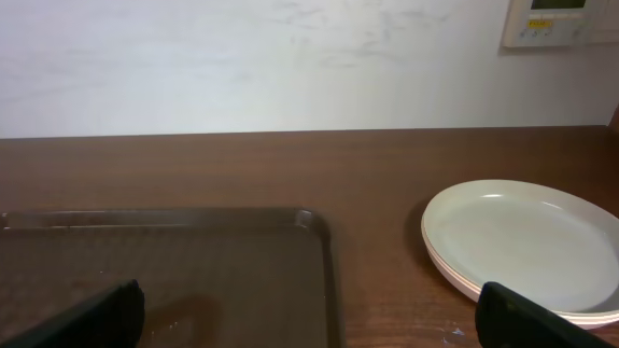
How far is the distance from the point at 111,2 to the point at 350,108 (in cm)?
40.4

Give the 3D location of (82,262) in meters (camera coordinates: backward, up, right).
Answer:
(-0.342, -0.087, -0.224)

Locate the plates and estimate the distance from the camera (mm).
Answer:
(536, 246), 343 mm

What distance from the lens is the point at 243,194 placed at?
1.472ft

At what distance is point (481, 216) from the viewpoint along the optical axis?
1.261ft

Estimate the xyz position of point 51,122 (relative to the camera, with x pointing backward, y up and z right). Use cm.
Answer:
(-60.6, 9.1, -45.4)

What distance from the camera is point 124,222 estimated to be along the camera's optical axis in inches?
15.45

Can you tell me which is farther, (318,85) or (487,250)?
(318,85)

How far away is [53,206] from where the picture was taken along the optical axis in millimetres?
430

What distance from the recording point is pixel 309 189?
457 millimetres

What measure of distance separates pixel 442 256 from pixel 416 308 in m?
0.051

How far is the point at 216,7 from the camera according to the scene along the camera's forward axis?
1.705ft

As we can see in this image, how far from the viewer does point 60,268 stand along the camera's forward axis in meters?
0.335

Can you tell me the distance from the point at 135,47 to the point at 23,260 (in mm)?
349

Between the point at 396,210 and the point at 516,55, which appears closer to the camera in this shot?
the point at 396,210

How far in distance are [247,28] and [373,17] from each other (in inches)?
7.67

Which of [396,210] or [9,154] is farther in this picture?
[9,154]

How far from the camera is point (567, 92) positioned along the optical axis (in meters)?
0.597
